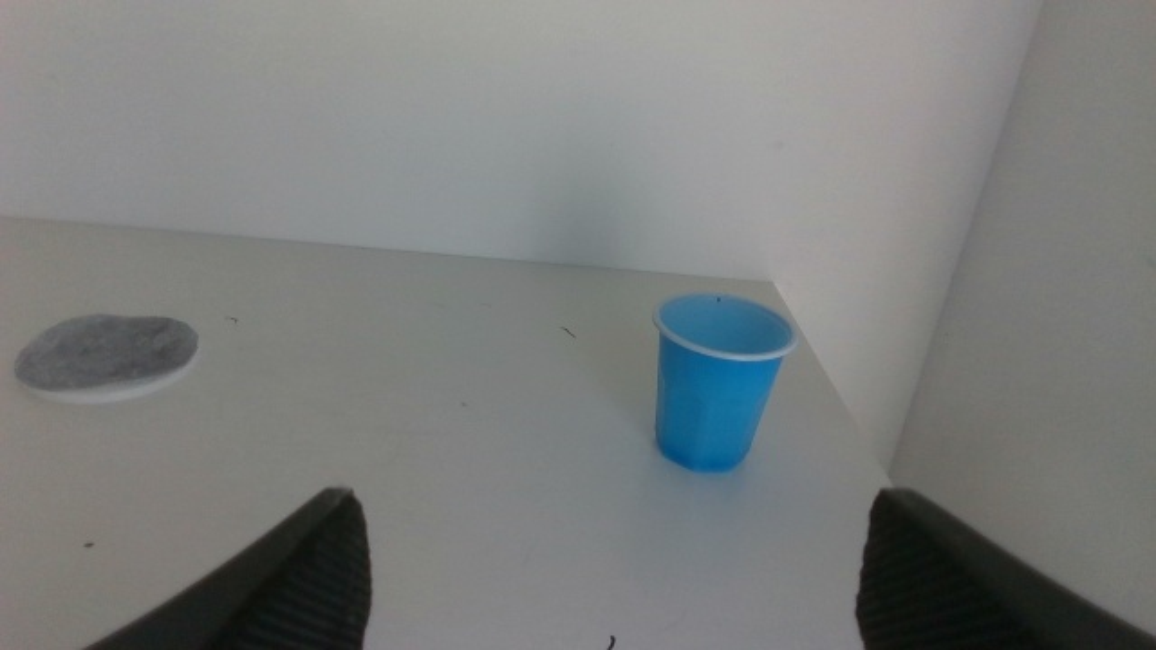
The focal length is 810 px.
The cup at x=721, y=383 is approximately 56mm in width.
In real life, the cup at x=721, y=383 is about 92mm long.
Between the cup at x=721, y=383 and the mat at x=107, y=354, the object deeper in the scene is the mat.
